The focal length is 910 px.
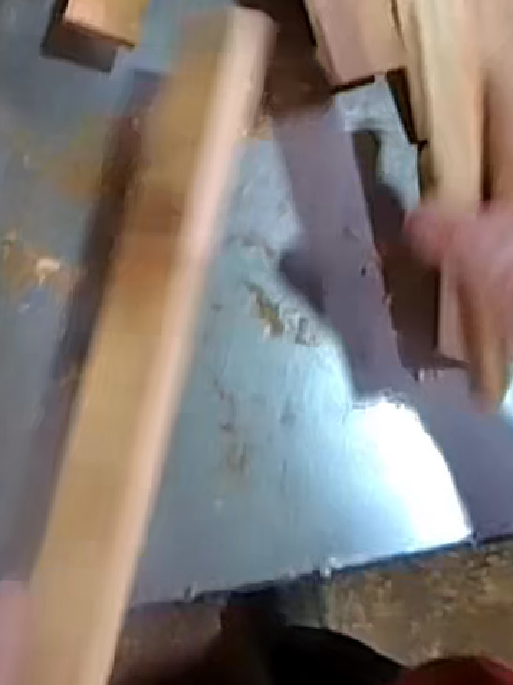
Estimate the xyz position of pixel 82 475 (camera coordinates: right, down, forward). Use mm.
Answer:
(-89, 66, 483)

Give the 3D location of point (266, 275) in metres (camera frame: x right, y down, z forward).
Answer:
(0.007, -0.046, 0.620)

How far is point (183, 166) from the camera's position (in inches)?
19.20

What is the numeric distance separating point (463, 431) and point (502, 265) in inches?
8.80

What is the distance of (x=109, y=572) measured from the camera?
1.538ft

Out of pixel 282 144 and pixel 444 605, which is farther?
pixel 444 605

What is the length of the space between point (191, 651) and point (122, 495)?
0.934 m

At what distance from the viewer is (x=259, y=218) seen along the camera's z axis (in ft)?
2.022

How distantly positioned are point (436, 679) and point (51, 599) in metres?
0.381

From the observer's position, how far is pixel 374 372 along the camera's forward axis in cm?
63.2

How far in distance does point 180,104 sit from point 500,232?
18.2 cm

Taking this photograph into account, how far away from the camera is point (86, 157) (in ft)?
2.026

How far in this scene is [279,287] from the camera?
0.623 metres

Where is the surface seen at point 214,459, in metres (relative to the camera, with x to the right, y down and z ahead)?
(-0.028, 0.072, 0.611)

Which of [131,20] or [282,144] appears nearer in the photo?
[131,20]

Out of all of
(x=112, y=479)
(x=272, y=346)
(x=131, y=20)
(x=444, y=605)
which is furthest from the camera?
(x=444, y=605)

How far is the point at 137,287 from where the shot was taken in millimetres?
486

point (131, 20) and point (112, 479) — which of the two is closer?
point (112, 479)

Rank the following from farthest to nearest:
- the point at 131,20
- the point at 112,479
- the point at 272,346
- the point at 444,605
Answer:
the point at 444,605, the point at 272,346, the point at 131,20, the point at 112,479

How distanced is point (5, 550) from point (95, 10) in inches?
13.56

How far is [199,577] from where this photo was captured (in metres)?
0.603

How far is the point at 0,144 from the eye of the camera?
2.028ft

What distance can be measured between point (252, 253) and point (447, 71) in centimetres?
21.0
